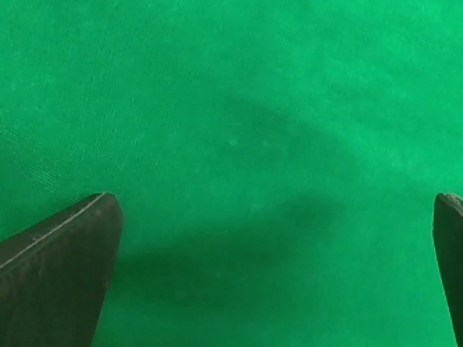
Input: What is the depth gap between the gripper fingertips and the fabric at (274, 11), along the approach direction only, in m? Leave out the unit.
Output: 0.061
